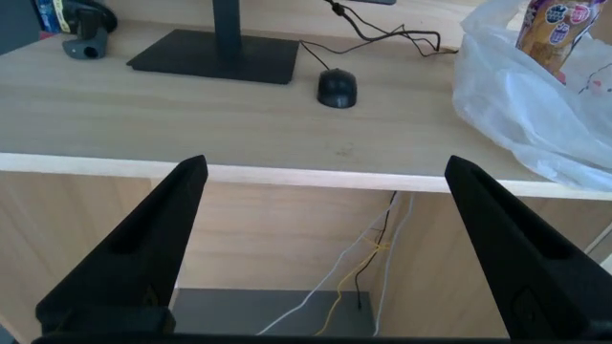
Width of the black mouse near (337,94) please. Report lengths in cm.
It measures about 4.7 centimetres.
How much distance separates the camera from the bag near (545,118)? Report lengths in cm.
28.3 centimetres.
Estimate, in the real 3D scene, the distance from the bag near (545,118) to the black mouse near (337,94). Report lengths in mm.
Around 207 millimetres, point to point.
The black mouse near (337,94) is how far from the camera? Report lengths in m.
Maybe 0.366 metres.
